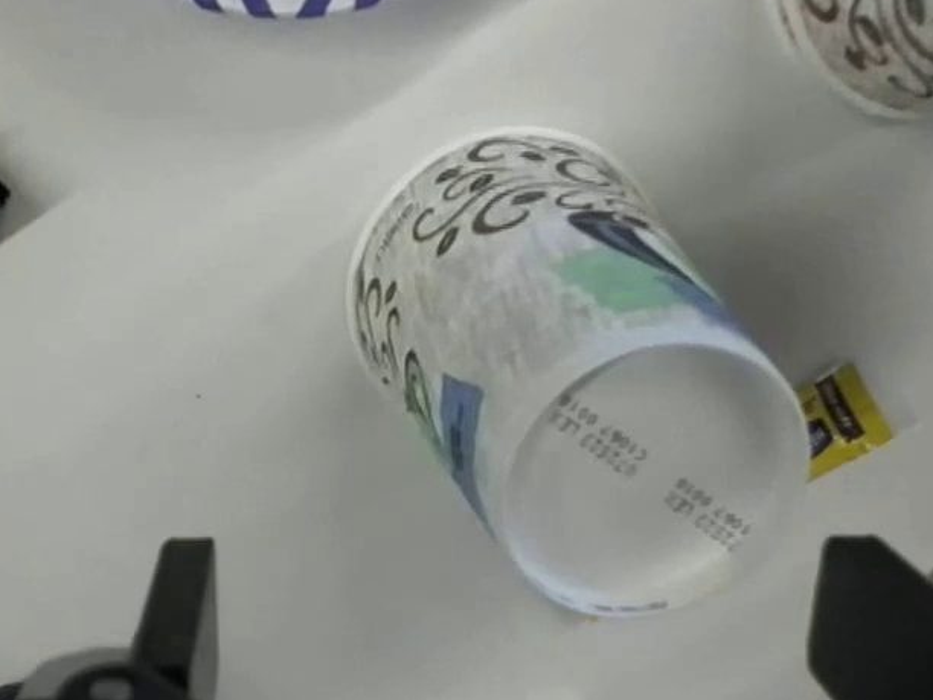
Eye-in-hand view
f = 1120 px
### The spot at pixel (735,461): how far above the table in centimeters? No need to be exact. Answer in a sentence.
Its height is 11 cm.

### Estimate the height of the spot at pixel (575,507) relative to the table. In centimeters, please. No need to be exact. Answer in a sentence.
It's 11 cm up.

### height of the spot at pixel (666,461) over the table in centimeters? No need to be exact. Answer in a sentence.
Its height is 11 cm.

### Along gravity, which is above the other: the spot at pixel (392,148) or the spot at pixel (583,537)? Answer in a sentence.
The spot at pixel (583,537) is higher.

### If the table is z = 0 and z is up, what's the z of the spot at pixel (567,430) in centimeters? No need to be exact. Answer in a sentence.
It's 11 cm up.

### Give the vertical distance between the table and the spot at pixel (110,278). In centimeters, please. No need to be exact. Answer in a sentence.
It's 0 cm up.

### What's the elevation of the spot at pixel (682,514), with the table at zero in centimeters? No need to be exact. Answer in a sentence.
It's 11 cm up.

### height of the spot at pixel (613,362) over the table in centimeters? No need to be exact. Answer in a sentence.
Its height is 11 cm.

